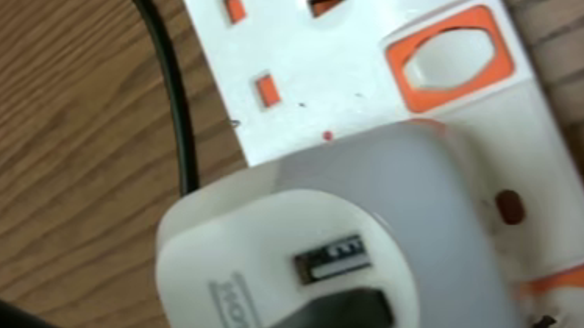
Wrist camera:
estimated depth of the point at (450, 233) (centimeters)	7.5
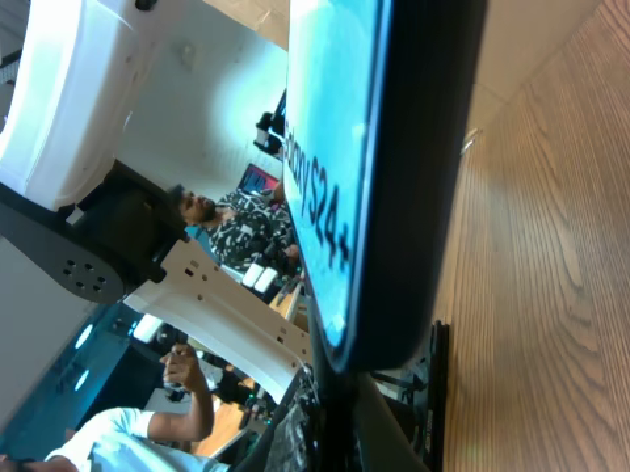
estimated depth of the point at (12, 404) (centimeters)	357.5
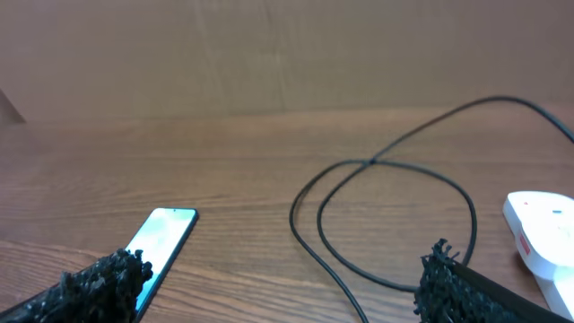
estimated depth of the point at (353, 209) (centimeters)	37.2
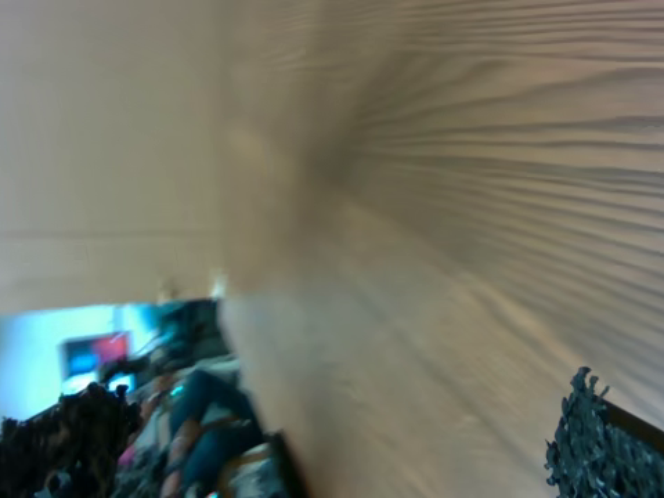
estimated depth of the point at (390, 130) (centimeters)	34.0
